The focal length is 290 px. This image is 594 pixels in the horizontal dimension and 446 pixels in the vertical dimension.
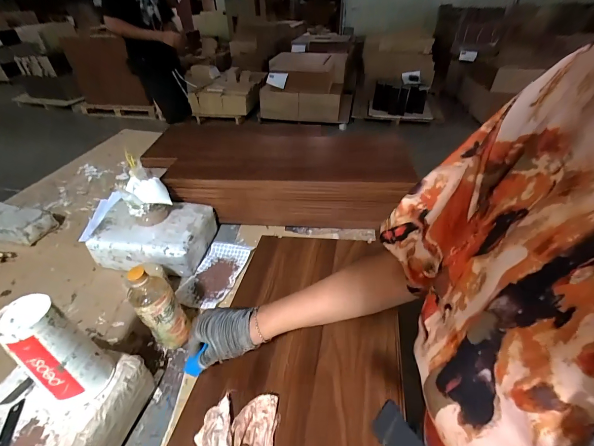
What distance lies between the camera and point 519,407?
0.174 metres

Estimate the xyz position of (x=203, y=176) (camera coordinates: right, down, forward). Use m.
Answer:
(-0.295, -0.148, 0.930)

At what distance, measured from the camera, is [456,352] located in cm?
22.6

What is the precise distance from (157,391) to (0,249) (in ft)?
2.665

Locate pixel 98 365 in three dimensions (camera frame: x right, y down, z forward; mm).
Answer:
(-309, 222, 459)

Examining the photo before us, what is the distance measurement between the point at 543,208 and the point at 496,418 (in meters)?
0.138

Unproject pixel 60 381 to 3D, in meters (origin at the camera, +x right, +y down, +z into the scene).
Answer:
(-0.338, 0.227, 0.420)

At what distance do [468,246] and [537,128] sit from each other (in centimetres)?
9.5

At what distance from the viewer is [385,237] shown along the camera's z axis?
1.296ft

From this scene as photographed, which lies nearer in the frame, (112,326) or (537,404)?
(537,404)

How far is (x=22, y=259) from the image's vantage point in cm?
89.0

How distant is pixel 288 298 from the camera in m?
0.441

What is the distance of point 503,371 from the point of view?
18.7 centimetres

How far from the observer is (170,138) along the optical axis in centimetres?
148.8

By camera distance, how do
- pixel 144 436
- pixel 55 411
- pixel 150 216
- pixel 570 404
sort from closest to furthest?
pixel 570 404, pixel 55 411, pixel 144 436, pixel 150 216

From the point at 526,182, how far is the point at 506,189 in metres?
0.012

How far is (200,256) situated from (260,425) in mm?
517

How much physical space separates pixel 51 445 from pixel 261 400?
29.6 cm

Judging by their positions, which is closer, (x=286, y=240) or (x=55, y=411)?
(x=55, y=411)

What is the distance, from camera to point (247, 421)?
43.5 cm

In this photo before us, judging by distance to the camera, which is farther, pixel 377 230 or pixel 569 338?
pixel 377 230

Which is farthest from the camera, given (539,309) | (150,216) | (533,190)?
(150,216)

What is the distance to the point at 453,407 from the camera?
216 millimetres
